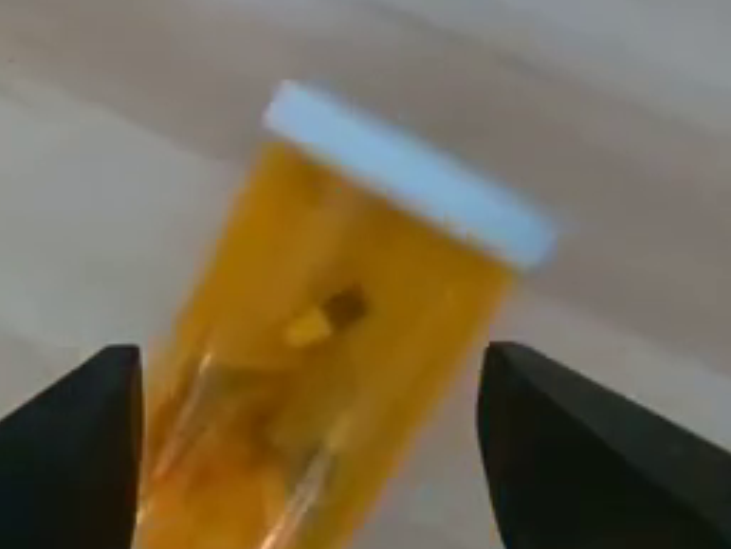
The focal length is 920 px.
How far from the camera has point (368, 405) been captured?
142 mm

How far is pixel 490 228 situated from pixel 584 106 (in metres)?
0.03

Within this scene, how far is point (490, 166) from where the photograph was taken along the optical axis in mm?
156

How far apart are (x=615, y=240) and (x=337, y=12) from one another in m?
0.06

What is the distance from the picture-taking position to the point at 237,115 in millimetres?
156

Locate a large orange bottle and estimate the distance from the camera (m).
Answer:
(319, 351), 0.138 m

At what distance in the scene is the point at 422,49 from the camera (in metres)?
0.15

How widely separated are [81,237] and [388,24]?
0.07m

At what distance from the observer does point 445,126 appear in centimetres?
15.6

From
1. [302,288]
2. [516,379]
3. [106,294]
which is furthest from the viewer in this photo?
[106,294]

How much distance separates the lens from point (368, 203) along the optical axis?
0.455ft

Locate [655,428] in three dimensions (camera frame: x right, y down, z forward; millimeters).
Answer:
(25, 13, 86)

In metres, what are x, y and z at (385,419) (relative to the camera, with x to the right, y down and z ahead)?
(0.002, 0.022, 0.144)

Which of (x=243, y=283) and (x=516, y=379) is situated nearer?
(x=516, y=379)

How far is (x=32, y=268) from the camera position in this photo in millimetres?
159

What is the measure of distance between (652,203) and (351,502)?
0.224 feet

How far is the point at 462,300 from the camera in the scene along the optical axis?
0.475ft

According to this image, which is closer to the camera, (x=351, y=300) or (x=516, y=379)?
(x=516, y=379)
